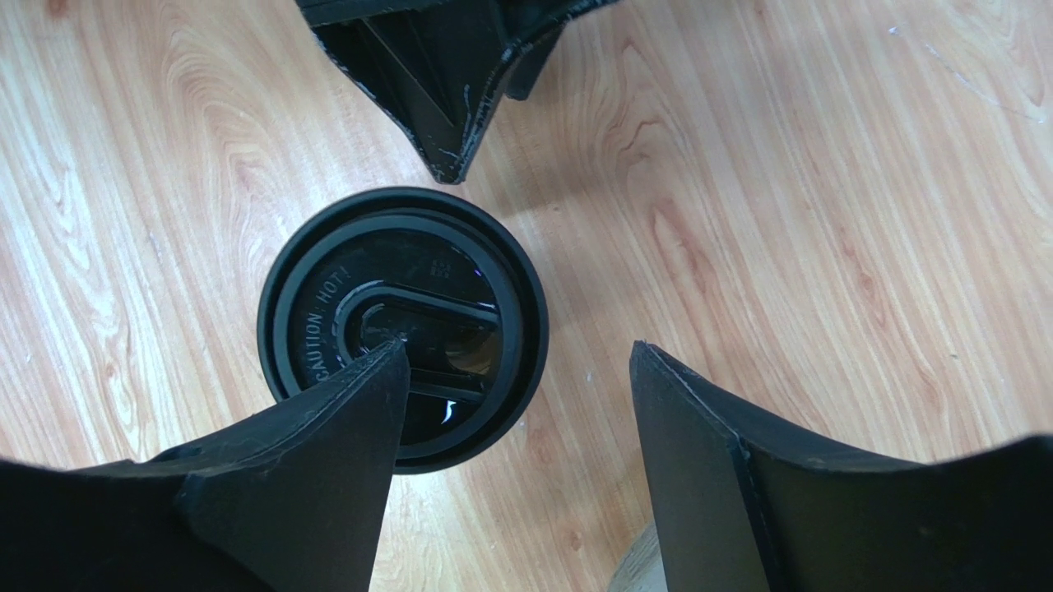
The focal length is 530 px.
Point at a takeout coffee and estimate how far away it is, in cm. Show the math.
Position in the image: (401, 284)
Edges: (283, 247), (531, 398)
Size in the image = √((531 − 283)² + (398 − 247)²) = 290 px
Actual size ≈ 8.3 cm
Distance from the camera = focal length × actual size ÷ size in the image = 530 × 8.3 ÷ 290 = 15.2 cm
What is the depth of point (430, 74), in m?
0.17
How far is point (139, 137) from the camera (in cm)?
26.4
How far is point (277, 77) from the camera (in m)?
0.26
